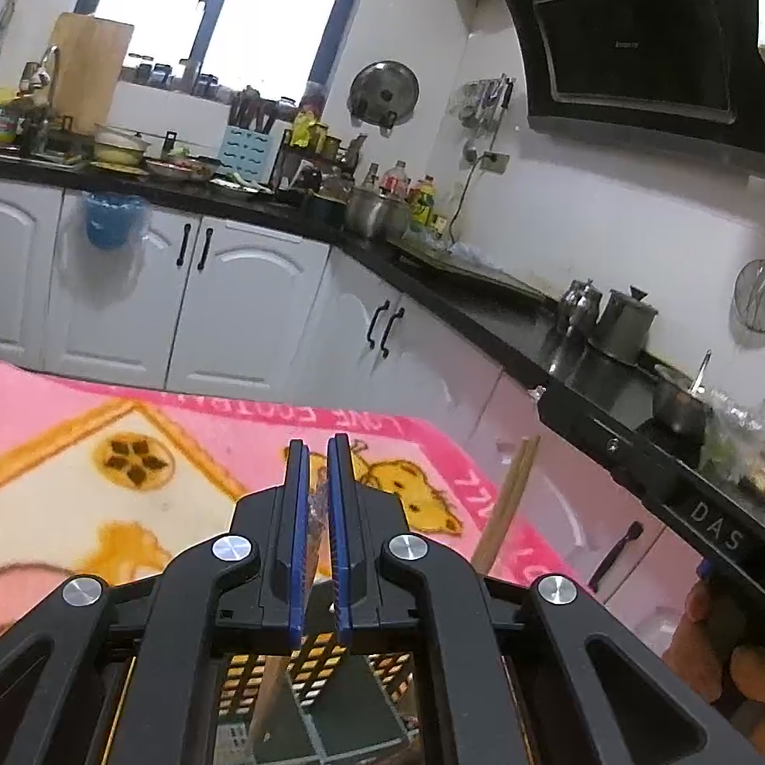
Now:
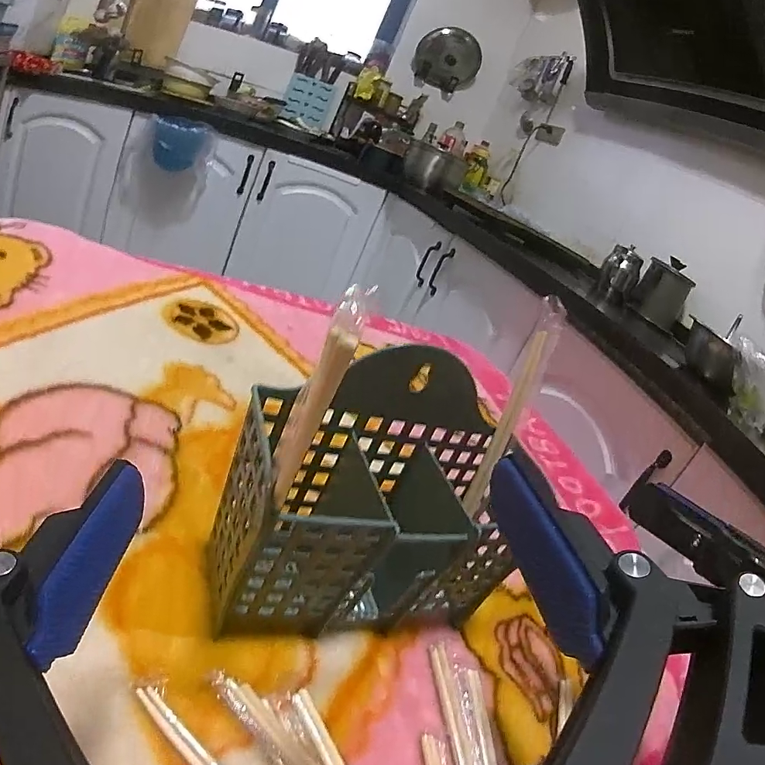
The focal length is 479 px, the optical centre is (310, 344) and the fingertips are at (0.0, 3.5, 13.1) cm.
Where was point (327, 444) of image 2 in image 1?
[250, 673]
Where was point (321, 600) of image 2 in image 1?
out of view
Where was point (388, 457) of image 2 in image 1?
[309, 678]
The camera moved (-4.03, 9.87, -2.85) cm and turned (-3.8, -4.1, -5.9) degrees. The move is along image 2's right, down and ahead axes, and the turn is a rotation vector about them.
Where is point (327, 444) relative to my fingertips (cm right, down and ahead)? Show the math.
In image 1: (250, 673)
Lens distortion: too large to triangulate
Depth ~ 25.6 cm
Right of the camera = (x - centre x) * depth / focal length = (327 - 310) * 25.6 / 479 = 0.9 cm
Down from the camera = (y - centre y) * depth / focal length = (444 - 344) * 25.6 / 479 = 5.3 cm
From the fingertips = (right, down, depth) - fingertips = (0.9, 5.3, 25.6) - (0.0, 3.5, 13.1) = (0.9, 1.8, 12.5) cm
Would the fingertips close on that exact spot? no
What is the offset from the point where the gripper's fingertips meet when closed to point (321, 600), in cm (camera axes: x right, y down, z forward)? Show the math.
In image 1: out of view, so can't triangulate
Depth ~ 22.2 cm
Right of the camera ~ 0.6 cm
Down from the camera ~ 13.2 cm
From the fingertips = (right, down, depth) - fingertips = (0.6, 13.2, 22.2) - (0.0, 3.5, 13.1) = (0.6, 9.7, 9.1) cm
Would the fingertips close on that exact spot? no
